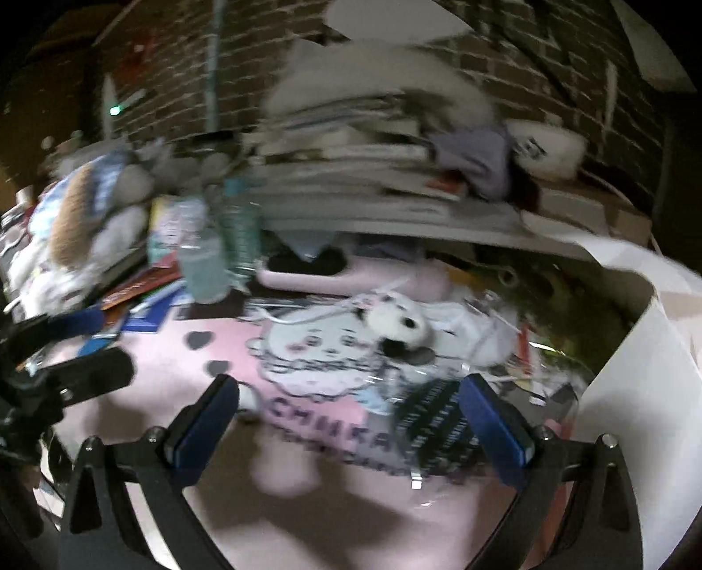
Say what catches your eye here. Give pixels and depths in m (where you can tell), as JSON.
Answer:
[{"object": "white container", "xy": [633, 396]}, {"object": "black foil packet", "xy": [439, 422], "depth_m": 0.141}, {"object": "pink mat", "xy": [306, 475], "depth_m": 0.128}, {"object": "panda plush", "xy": [397, 328], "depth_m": 0.203}]

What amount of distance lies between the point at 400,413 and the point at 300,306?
0.15 meters

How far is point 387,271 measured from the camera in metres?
0.26

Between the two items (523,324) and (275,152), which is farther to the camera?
(275,152)

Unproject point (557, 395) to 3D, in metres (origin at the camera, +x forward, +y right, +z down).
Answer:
(0.166, 0.178, 0.092)

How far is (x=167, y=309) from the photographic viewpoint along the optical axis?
0.24 metres

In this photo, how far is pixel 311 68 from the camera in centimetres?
33.3

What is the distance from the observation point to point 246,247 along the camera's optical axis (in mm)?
295

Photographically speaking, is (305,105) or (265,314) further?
(305,105)

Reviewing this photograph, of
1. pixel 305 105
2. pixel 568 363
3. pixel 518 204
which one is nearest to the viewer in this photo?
pixel 568 363

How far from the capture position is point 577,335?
203 mm

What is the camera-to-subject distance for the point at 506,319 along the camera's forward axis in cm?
23.8

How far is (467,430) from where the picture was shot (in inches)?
5.38

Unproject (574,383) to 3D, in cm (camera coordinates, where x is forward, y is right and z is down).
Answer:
(17.2, 20.6, 8.7)

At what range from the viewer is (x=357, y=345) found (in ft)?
0.73

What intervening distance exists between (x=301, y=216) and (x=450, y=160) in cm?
17.4

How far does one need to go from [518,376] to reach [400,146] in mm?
254

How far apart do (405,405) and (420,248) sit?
7.02 inches
